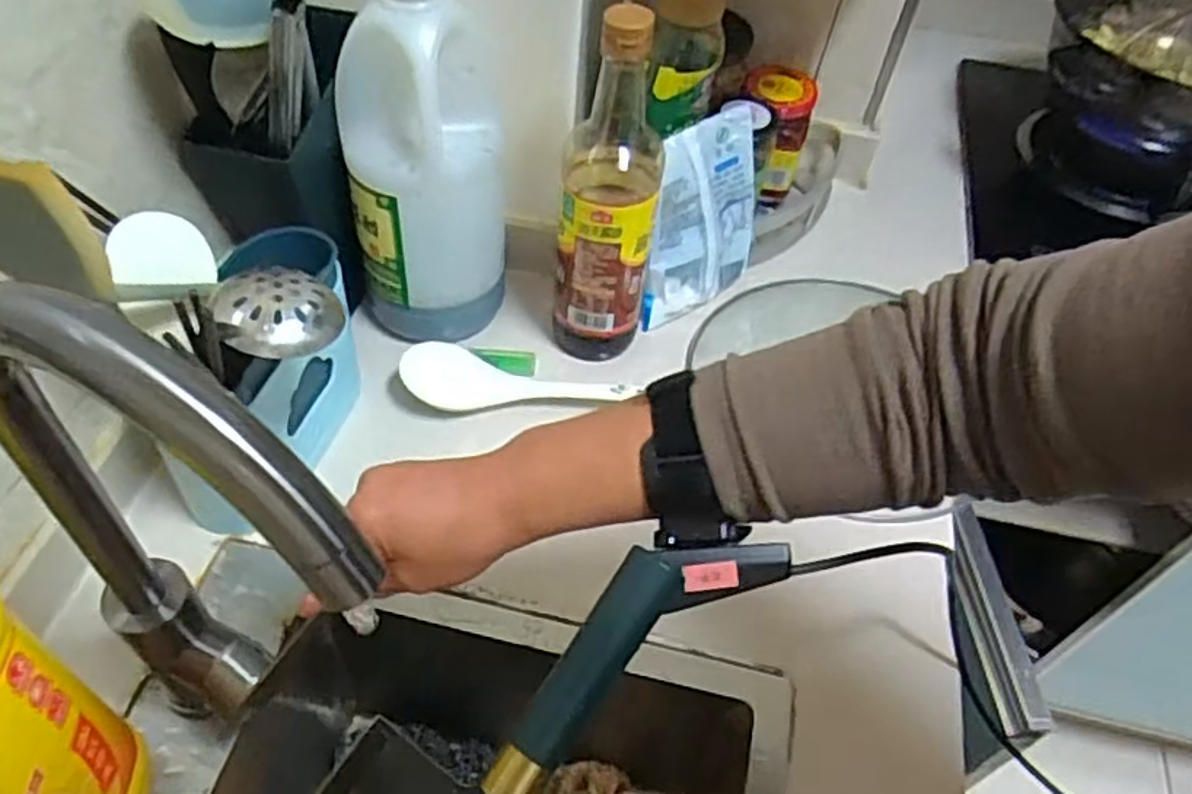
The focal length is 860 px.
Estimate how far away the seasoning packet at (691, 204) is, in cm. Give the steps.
Endpoints: (745, 104), (644, 331)
Physical size ≈ 20.8 cm
Size in the image = √((745 - 644)² + (331 - 104)²) = 248 px
Distance = focal length × physical size / size in the image = 860 × 20.8 / 248 = 72.1 cm
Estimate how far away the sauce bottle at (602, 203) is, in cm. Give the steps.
Endpoints: (631, 4), (593, 360)
Physical size ≈ 26.5 cm
Size in the image = √((631 - 593)² + (360 - 4)²) = 358 px
Distance = focal length × physical size / size in the image = 860 × 26.5 / 358 = 63.7 cm
